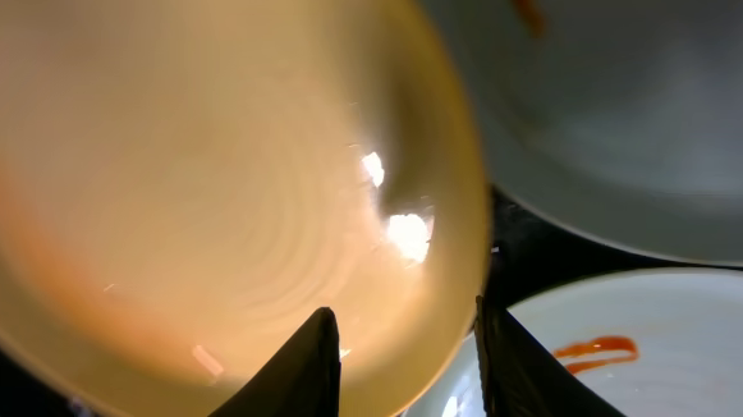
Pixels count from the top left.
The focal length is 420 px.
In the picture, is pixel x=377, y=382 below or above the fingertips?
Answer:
below
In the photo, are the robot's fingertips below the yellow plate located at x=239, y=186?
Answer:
yes
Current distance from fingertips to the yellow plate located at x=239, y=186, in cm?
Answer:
about 7.5 cm
